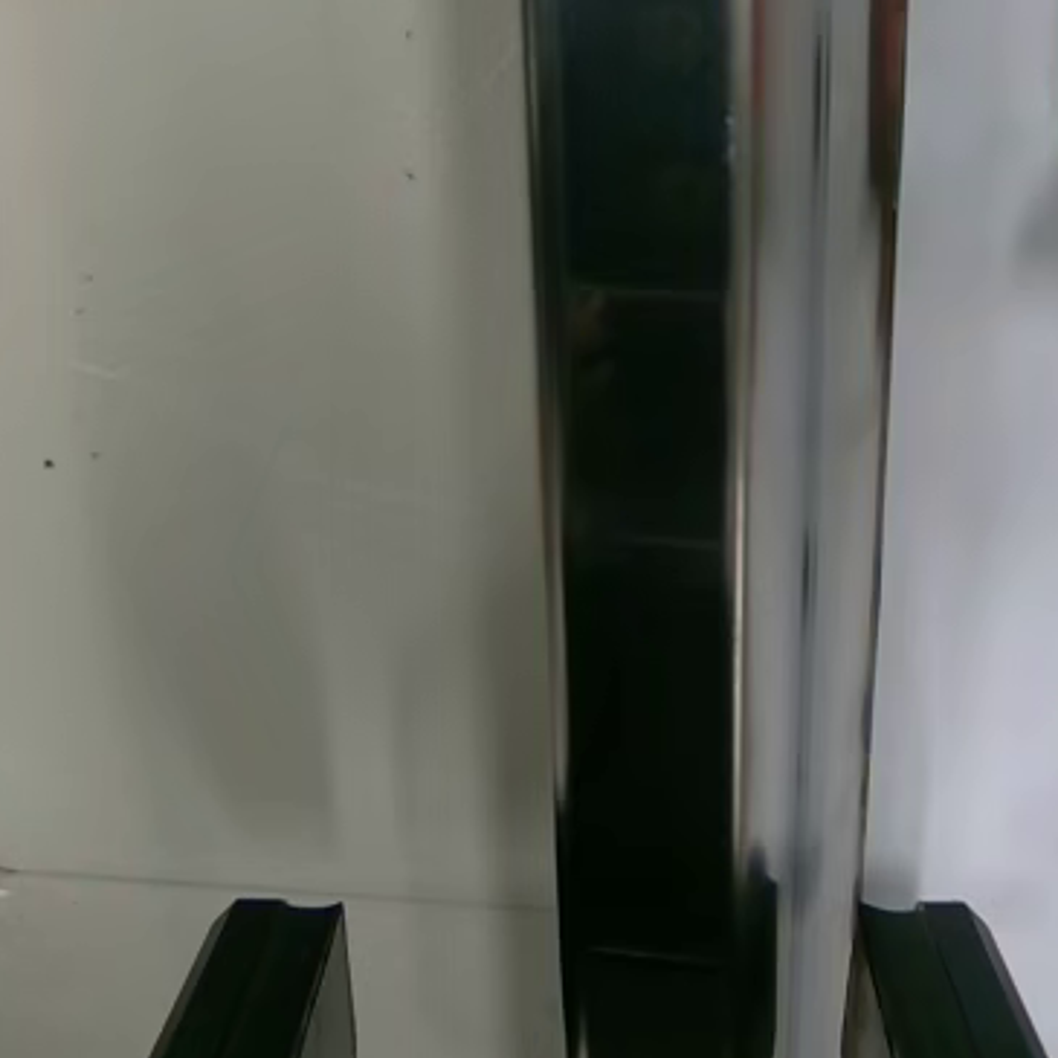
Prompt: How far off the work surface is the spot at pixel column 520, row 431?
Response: Measured up from the work surface, the spot at pixel column 520, row 431 is at 0.0 centimeters.

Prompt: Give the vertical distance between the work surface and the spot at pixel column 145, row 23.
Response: Measured up from the work surface, the spot at pixel column 145, row 23 is at 0.0 centimeters.

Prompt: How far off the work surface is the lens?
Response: The camera is 9.2 centimeters above the work surface.

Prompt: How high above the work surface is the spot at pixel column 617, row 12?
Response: The spot at pixel column 617, row 12 is 3.2 centimeters above the work surface.

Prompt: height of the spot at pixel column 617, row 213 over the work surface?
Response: Measured up from the work surface, the spot at pixel column 617, row 213 is at 3.2 centimeters.

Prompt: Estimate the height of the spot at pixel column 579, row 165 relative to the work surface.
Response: Measured up from the work surface, the spot at pixel column 579, row 165 is at 3.2 centimeters.

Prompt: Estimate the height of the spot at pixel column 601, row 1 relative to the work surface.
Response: The spot at pixel column 601, row 1 is 3.2 centimeters above the work surface.

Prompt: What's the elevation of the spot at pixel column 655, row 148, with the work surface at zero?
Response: Relative to the work surface, the height of the spot at pixel column 655, row 148 is 3.2 centimeters.

